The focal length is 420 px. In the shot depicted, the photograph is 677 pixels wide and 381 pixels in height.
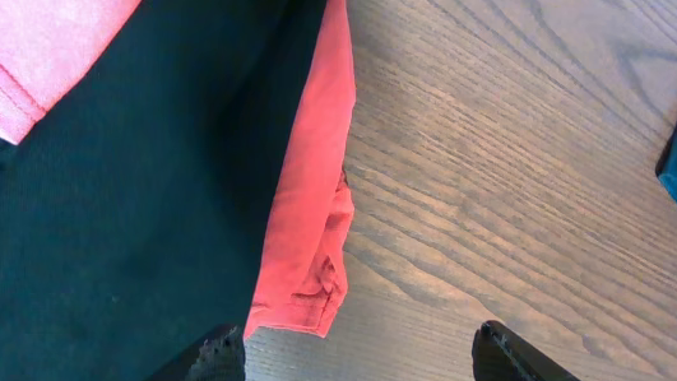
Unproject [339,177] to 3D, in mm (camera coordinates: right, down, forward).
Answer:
(1, -7, 242)

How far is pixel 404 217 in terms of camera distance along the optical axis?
0.900 ft

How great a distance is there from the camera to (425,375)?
10.91 inches

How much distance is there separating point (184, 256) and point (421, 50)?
19.8cm

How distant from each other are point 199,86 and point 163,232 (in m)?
0.07

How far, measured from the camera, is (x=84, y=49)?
18.6 centimetres

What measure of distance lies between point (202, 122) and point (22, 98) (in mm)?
71

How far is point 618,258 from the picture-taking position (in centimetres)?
33.3

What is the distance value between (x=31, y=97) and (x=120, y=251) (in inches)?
2.98

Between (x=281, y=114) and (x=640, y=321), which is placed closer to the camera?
(x=281, y=114)

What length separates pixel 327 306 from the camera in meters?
0.25

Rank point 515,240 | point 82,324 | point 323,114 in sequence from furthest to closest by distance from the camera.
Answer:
point 515,240
point 323,114
point 82,324

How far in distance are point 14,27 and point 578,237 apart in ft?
1.22

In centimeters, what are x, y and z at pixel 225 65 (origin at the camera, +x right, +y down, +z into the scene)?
(-5.6, -6.2, 21.0)

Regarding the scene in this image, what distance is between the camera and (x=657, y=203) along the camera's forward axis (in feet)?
1.14

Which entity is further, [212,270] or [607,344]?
[607,344]

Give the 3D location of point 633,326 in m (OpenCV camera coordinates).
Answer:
(0.253, 0.117, 0.337)

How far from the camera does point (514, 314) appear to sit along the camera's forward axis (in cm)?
30.0

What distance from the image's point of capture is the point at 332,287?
247 mm

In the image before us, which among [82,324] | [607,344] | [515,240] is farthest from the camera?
[607,344]

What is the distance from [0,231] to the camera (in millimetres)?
187

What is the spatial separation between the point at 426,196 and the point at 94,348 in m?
0.21

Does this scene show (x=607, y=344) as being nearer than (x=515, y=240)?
No
